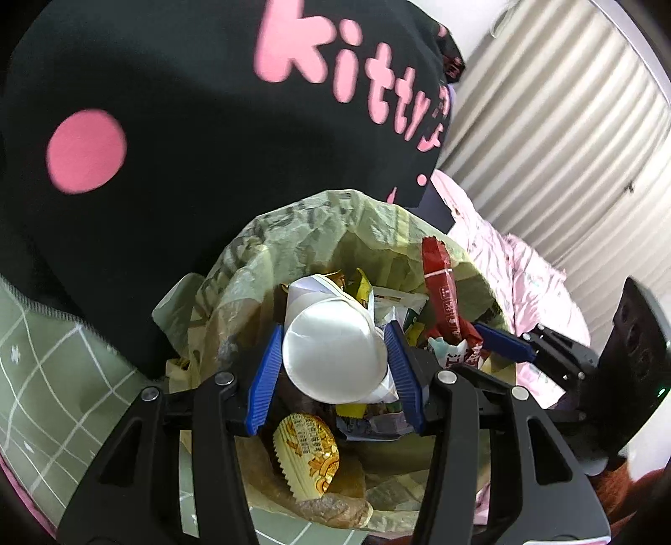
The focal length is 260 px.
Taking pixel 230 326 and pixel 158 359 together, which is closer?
pixel 230 326

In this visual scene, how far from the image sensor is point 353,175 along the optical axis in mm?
201

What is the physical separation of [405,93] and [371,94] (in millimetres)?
74

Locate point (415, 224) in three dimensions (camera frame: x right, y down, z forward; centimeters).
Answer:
(6.0, -3.3, 18.0)

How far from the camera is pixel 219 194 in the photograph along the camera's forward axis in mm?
120

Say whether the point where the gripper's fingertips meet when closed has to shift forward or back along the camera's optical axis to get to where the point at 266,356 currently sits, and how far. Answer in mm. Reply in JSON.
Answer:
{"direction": "back", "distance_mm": 39}

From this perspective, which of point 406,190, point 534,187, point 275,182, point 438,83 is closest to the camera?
point 275,182

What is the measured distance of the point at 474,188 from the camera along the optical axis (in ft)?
5.282

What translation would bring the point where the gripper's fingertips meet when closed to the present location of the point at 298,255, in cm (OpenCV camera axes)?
(-2.1, -4.3, 3.0)

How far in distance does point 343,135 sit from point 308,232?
0.073 meters

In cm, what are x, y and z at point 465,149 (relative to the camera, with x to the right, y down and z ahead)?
(92.3, -83.3, 148.9)

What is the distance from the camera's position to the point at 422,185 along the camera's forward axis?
0.715 m

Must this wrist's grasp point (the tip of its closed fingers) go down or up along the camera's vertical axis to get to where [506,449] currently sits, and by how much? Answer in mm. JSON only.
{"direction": "down", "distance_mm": 18}

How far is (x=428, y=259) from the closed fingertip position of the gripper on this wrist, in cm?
8.0

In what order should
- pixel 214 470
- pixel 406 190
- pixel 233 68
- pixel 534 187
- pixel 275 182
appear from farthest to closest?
1. pixel 534 187
2. pixel 406 190
3. pixel 275 182
4. pixel 233 68
5. pixel 214 470

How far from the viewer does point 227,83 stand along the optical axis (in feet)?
0.267

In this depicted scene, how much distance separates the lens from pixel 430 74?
231 millimetres

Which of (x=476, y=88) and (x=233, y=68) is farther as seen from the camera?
(x=476, y=88)

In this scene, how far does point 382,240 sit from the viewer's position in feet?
0.580

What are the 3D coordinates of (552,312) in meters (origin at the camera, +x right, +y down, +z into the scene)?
(1.059, 0.210, 0.889)

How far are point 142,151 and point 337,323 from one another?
11.4 cm

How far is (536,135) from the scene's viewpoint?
3.682ft

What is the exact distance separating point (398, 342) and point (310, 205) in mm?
96

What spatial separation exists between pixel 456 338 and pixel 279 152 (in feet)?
0.505

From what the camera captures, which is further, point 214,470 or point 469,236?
point 469,236

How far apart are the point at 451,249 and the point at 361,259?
0.070 m

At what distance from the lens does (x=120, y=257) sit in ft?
0.312
